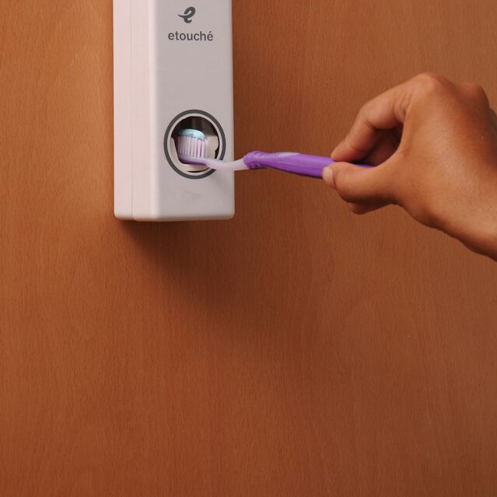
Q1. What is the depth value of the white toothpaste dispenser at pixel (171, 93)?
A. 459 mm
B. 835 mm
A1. B.

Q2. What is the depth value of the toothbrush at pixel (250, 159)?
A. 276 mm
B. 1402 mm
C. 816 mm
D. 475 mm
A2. C.

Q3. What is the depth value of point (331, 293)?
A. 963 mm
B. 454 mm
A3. A.

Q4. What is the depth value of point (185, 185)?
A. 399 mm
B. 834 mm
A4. B.

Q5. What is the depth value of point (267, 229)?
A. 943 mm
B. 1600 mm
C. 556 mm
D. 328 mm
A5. A.

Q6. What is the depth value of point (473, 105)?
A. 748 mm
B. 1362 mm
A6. A.

